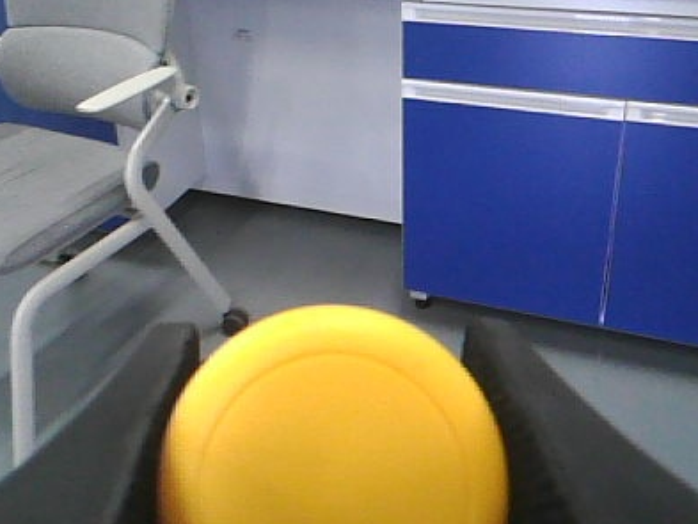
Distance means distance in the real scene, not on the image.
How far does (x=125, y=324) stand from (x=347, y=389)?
6.155 feet

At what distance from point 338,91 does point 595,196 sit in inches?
28.36

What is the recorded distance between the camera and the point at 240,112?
220.2cm

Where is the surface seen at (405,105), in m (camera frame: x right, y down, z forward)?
(0.108, -0.295, 1.638)

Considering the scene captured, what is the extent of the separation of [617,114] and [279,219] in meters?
1.009

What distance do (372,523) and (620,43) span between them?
1.472 m

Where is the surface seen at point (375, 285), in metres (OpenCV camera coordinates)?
(0.060, 0.051, 2.000)

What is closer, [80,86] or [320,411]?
[320,411]

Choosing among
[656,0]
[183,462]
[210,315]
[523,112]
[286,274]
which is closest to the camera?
[183,462]

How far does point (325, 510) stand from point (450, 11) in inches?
59.17

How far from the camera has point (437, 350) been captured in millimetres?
100

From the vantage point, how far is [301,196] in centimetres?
227.3

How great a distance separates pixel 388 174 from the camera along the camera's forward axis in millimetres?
2141

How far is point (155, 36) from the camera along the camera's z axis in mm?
1554

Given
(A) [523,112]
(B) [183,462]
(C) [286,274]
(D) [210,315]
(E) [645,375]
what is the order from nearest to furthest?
(B) [183,462]
(A) [523,112]
(E) [645,375]
(D) [210,315]
(C) [286,274]

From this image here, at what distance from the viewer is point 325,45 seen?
2010 mm

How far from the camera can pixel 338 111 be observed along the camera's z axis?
82.44 inches

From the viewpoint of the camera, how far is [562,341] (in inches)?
71.16

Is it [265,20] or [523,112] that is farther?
[265,20]

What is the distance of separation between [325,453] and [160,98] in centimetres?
152.7

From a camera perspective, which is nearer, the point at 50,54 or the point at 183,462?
the point at 183,462

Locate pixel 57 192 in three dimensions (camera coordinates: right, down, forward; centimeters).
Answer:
(-50.5, -12.0, 151.5)

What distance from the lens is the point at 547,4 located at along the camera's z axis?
1.446 metres
